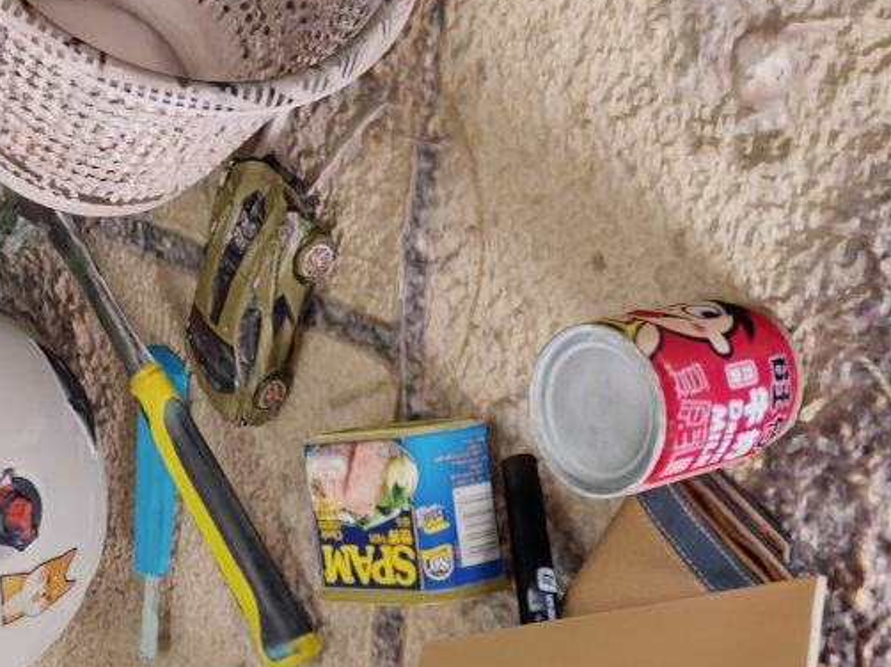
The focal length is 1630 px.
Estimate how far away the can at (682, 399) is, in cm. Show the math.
Opposite edges: (531, 427), (798, 361)
Real span parallel to the image plane ≈ 10.5 cm
Span in pixels = √((798 − 531)² + (427 − 361)²) = 275 px
Distance = focal length × real span ÷ span in pixels = 1630 × 10.5 ÷ 275 = 62.2 cm
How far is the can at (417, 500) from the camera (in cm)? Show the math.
Opposite edges: (314, 525), (497, 502)
Real span parallel to the image plane ≈ 8.9 cm
Span in pixels = √((497 − 314)² + (525 − 502)²) = 184 px
Distance = focal length × real span ÷ span in pixels = 1630 × 8.9 ÷ 184 = 78.8 cm
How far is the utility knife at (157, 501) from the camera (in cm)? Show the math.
Opposite edges: (167, 347), (141, 657)
Real span parallel to the image plane ≈ 18.8 cm
Span in pixels = √((167 − 141)² + (657 − 347)²) = 311 px
Distance = focal length × real span ÷ span in pixels = 1630 × 18.8 ÷ 311 = 98.5 cm
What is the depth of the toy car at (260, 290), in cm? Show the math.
Opposite edges: (284, 169), (231, 423)
Real span parallel to the image plane ≈ 13.7 cm
Span in pixels = √((284 − 231)² + (423 − 169)²) = 259 px
Distance = focal length × real span ÷ span in pixels = 1630 × 13.7 ÷ 259 = 86.2 cm
